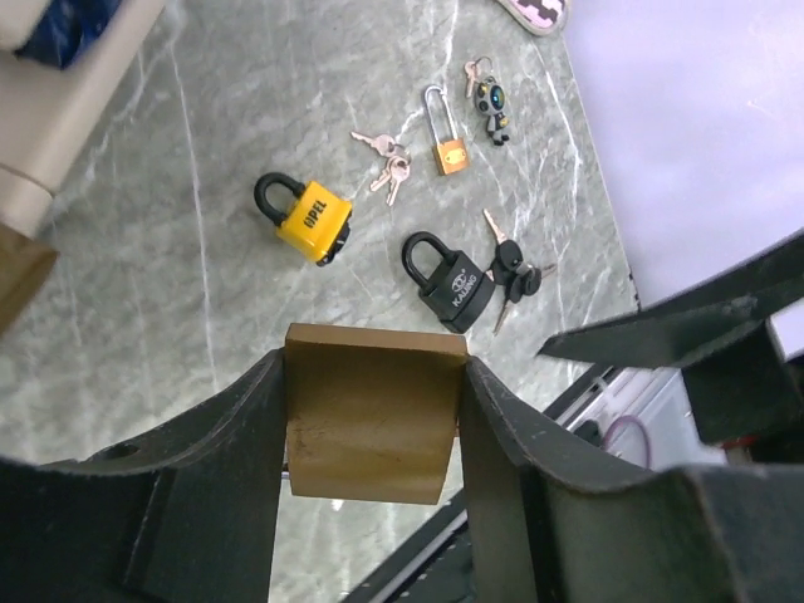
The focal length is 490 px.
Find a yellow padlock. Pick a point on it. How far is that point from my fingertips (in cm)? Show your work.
Where the fingertips would meet: pixel (380, 363), depth ≈ 14.9 cm
Yellow padlock: pixel (314, 226), depth ≈ 33.5 cm
Ahead = object depth - fingertip depth = 33.5 - 14.9 = 18.6 cm
Right of the fingertips ≈ -5.2 cm
Down from the fingertips ≈ -7.1 cm
Total distance = √(ahead² + right² + down²) = √(18.6² + (-5.2)² + (-7.1)²) = 20.6 cm
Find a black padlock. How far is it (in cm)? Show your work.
Pixel: (459, 289)
Edge pixels: (406, 240), (479, 314)
Span in the image = √((479 - 406)² + (314 - 240)²) = 104 px
True span ≈ 8.8 cm
Distance = focal length · true span / span in the image = 490 · 8.8 / 104 = 41.5 cm
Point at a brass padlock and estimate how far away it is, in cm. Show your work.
Pixel: (450, 153)
Edge pixels: (428, 86), (456, 171)
Span in the image = √((456 - 428)² + (171 - 86)²) = 89 px
True span ≈ 7.5 cm
Distance = focal length · true span / span in the image = 490 · 7.5 / 89 = 41.3 cm
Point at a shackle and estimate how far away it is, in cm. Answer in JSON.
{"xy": [431, 88], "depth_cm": 41.2}
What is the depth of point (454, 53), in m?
0.43
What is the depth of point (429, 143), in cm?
41.8
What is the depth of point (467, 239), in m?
0.45
